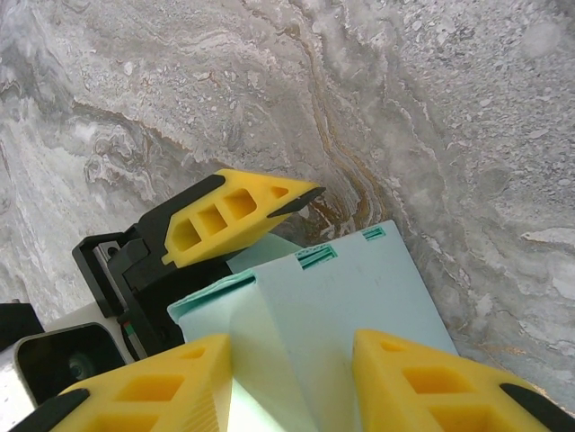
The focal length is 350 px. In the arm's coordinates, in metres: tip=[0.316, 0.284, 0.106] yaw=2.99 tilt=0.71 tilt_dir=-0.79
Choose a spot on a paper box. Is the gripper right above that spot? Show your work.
Paper box: at (359, 279)
Where the gripper would land: (292, 349)
Offset right in the image ≈ 0.003 m
Offset up in the image ≈ 0.012 m
Image right, in the arm's axes = (cos(yaw), sin(yaw)) = (cos(2.99), sin(2.99)) = (-0.989, 0.151)
Image up, in the arm's axes = (-sin(yaw), cos(yaw)) = (-0.151, -0.989)
Move = offset right × image right + offset up × image up = 0.003 × (-0.989, 0.151) + 0.012 × (-0.151, -0.989) = (-0.005, -0.011) m
New position = tip + move = (0.316, 0.284) + (-0.005, -0.011) = (0.311, 0.273) m
Distance to move = √((-0.005)² + (-0.011)²) = 0.012 m
Lined up (within 0.02 m)? 0.012 < 0.02, so yes
